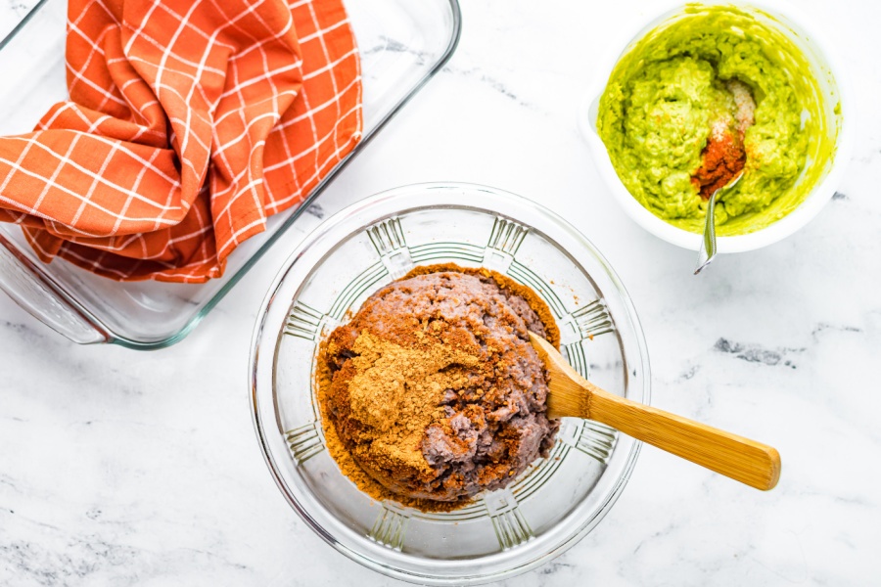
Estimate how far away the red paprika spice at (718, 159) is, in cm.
57.6
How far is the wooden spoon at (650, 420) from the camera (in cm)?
46.7
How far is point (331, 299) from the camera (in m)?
0.554
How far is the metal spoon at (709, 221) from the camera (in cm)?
54.4
